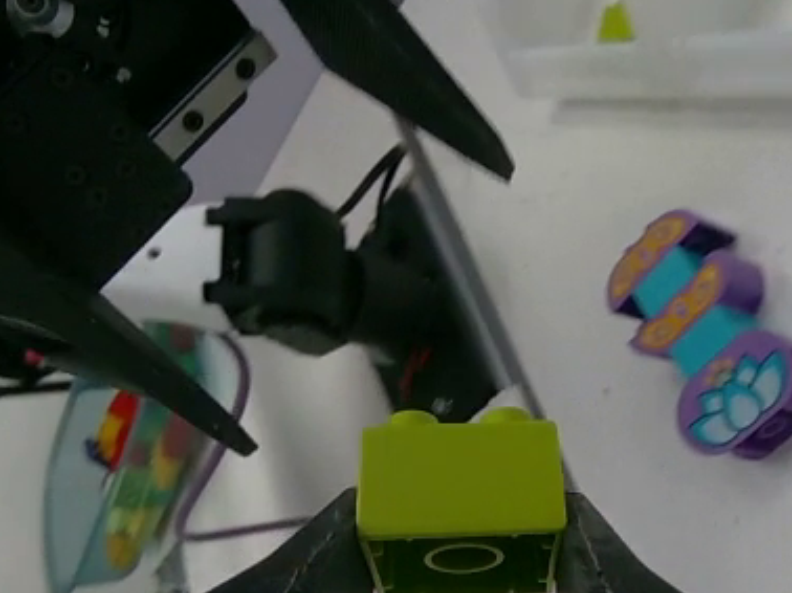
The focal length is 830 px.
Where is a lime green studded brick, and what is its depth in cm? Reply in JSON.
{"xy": [464, 516], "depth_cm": 12.4}
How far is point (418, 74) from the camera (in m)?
0.17
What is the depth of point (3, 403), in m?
1.78
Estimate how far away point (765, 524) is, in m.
0.36
